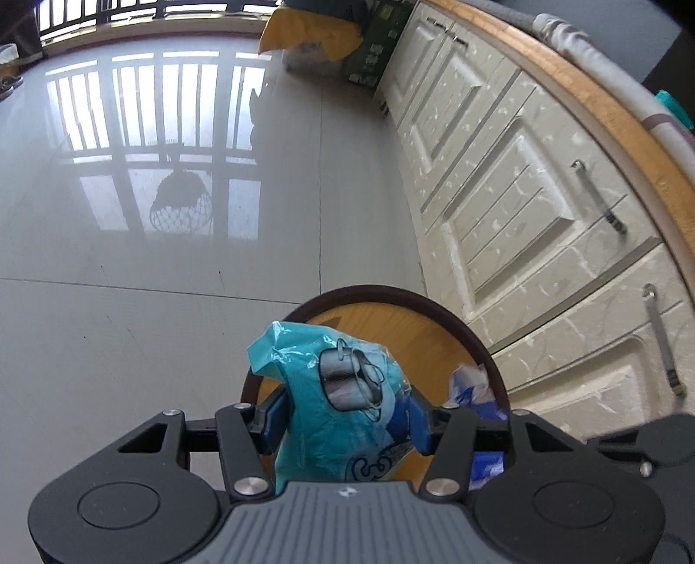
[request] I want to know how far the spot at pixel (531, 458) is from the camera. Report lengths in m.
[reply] roughly 0.065 m
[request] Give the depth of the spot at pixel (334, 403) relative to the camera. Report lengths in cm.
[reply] roughly 12.4 cm
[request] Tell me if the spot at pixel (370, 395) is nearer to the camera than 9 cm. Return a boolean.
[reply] false
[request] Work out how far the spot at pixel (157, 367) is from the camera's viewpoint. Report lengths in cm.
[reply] roughly 45.0 cm
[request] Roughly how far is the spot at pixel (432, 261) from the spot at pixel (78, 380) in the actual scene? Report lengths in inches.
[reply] roughly 27.0 in
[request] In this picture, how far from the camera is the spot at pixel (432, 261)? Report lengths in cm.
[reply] roughly 62.1 cm
